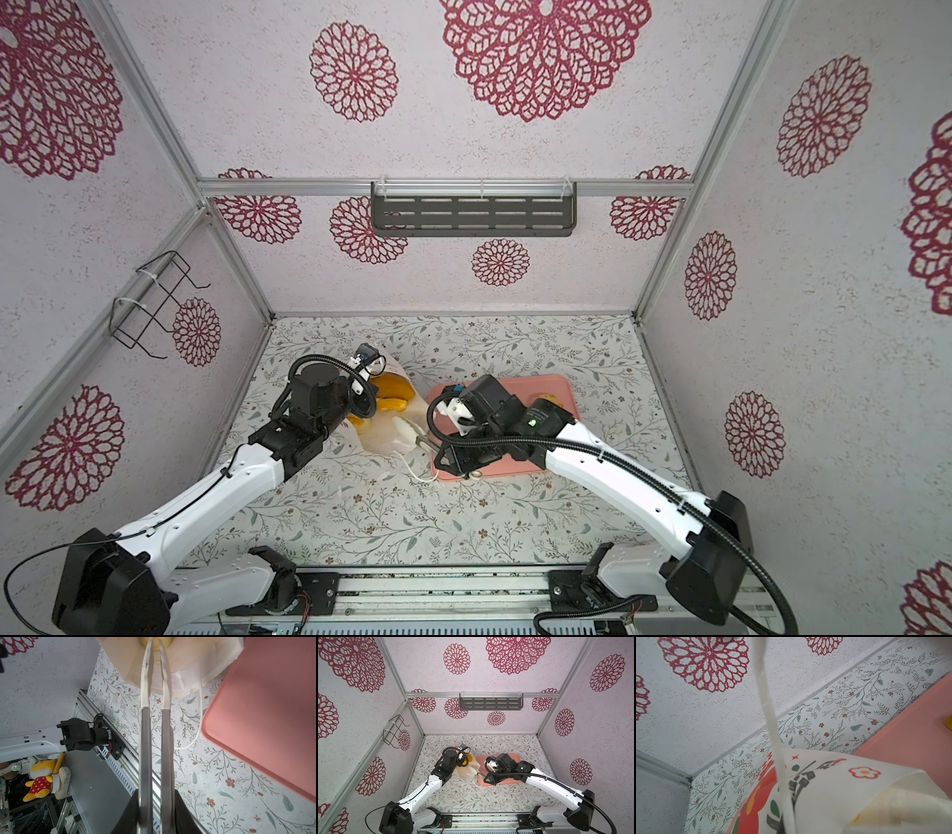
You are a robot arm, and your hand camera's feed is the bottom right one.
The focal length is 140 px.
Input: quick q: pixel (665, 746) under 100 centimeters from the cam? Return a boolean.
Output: true
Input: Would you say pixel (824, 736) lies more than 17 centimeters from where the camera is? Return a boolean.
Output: true
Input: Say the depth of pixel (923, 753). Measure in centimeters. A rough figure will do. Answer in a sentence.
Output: From the viewpoint of this photo, pixel (923, 753) is 27 centimeters away.
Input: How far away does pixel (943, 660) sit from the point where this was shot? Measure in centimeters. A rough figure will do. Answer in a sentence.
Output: Seen from the camera, pixel (943, 660) lies at a depth of 38 centimeters.
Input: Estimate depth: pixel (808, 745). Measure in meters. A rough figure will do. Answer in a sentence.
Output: Pixel (808, 745) is at a depth of 0.40 meters.
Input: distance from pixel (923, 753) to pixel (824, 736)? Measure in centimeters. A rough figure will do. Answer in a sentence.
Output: Pixel (824, 736) lies at a distance from pixel (923, 753) of about 21 centimeters.
